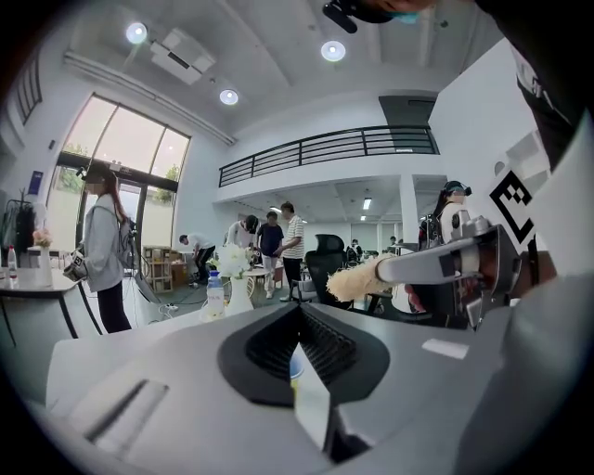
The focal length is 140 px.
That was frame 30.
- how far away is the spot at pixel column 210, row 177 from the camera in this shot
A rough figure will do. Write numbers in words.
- Fourteen feet.
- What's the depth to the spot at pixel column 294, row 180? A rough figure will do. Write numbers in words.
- Ten feet.
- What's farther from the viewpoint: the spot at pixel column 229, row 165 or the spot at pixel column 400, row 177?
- The spot at pixel column 229, row 165.
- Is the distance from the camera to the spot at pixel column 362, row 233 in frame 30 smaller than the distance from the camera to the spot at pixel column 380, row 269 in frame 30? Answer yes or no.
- No.
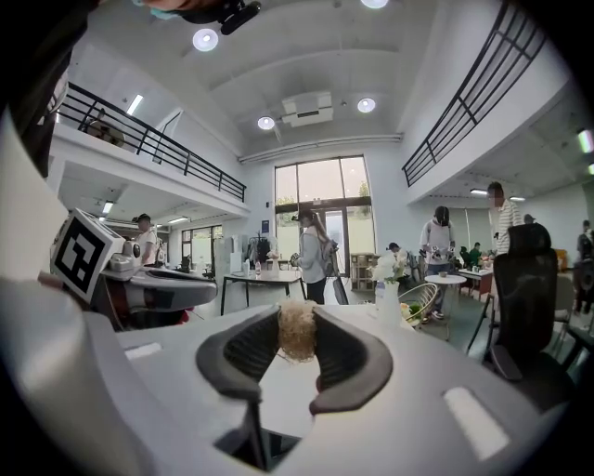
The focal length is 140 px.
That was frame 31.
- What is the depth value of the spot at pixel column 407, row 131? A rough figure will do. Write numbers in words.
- Eleven feet.
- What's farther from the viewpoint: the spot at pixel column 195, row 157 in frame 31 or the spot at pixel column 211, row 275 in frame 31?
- The spot at pixel column 211, row 275 in frame 31.
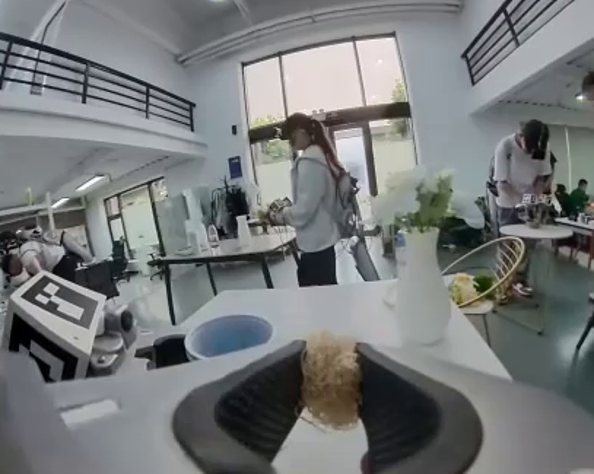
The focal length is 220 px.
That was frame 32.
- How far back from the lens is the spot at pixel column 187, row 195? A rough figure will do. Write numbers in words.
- Fifteen feet.
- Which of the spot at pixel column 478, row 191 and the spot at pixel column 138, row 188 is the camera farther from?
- The spot at pixel column 138, row 188.
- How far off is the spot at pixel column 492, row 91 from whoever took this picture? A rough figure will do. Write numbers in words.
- Eight feet.
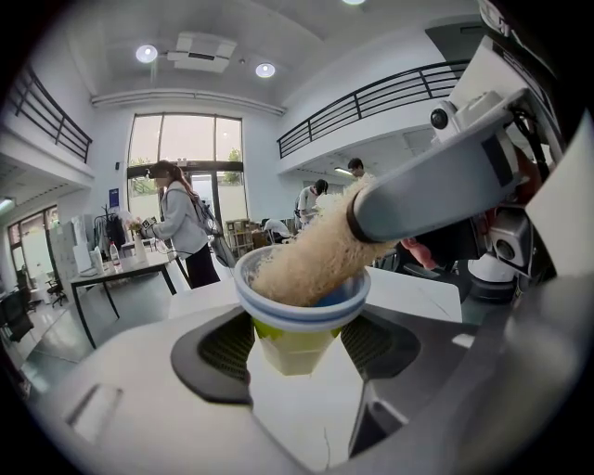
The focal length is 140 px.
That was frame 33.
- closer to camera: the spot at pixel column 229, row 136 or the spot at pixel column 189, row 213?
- The spot at pixel column 189, row 213.
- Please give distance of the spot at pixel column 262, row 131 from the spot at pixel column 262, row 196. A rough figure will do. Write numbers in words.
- Eight feet.
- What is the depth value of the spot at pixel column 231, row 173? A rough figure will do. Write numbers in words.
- Fourteen feet.
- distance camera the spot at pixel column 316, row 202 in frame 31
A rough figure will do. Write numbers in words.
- Sixteen feet.
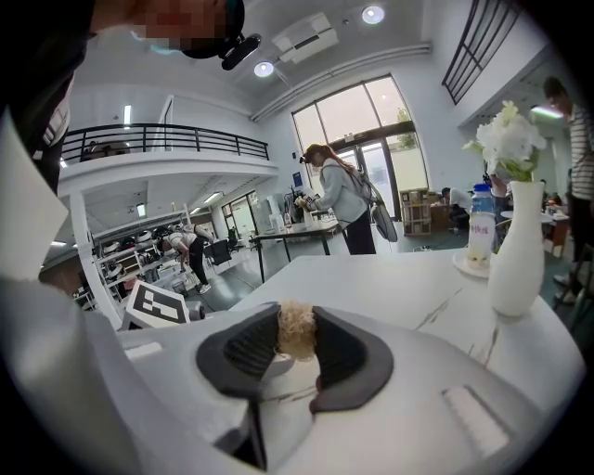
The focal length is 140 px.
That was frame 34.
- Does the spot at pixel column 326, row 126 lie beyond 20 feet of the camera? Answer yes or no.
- No.
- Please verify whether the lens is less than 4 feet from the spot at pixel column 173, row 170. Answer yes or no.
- No.
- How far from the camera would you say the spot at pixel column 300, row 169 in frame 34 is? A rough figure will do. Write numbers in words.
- Fourteen feet.
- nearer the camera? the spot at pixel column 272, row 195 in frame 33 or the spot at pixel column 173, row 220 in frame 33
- The spot at pixel column 173, row 220 in frame 33.
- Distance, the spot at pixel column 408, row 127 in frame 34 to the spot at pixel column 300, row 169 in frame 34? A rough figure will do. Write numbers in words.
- Eleven feet.
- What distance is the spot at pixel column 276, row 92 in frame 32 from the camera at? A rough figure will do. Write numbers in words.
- Fourteen feet.
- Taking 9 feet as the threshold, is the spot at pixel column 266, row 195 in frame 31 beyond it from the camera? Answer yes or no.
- Yes.
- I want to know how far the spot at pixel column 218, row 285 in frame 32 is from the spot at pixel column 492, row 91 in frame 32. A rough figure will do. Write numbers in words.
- Eighteen feet.
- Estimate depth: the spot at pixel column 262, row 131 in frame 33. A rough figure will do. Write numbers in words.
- Fourteen feet.
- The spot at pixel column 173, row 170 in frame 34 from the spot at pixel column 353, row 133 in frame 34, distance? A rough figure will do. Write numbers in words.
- Sixteen feet.
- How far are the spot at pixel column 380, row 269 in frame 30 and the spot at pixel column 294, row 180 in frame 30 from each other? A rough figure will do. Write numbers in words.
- Eleven feet.
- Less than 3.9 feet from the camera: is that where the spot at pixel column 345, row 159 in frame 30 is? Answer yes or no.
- No.
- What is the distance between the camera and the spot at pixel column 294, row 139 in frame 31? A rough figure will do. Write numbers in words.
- Sixteen feet.
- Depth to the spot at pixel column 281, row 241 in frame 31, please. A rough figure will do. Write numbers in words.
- Seventeen feet.
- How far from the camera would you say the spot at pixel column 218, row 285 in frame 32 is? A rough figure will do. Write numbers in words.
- Eleven feet.
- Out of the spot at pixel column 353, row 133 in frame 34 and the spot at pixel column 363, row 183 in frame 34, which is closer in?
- The spot at pixel column 363, row 183 in frame 34.
